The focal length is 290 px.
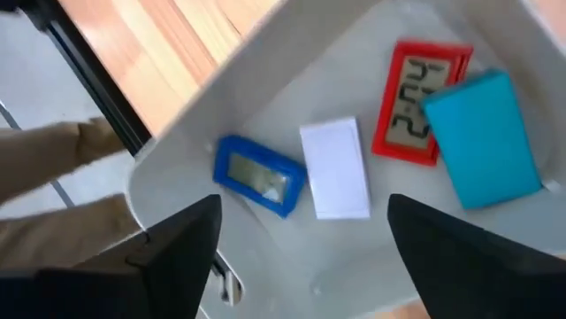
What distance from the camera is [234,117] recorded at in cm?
18.6

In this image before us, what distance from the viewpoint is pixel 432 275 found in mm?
81

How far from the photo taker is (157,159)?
0.509ft

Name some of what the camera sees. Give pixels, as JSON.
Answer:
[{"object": "white tray", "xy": [266, 81]}]

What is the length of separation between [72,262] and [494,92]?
760 millimetres

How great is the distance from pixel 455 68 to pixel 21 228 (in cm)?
74.8

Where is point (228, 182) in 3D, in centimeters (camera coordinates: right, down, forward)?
(-3.9, 1.8, 20.8)

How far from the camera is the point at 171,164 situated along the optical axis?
6.72 inches

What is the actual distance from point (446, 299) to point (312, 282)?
0.451 ft

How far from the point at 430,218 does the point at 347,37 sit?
0.403ft

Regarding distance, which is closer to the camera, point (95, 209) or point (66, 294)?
point (66, 294)

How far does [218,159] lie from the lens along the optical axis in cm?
20.6

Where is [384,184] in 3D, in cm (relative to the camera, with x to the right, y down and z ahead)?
(6.4, 1.7, 18.0)

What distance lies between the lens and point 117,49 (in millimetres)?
240

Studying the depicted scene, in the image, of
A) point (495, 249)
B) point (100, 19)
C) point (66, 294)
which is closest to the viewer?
point (66, 294)

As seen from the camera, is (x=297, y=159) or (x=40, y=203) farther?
(x=40, y=203)

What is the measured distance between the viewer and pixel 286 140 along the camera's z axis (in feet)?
0.653

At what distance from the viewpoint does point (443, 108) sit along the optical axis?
0.443 feet
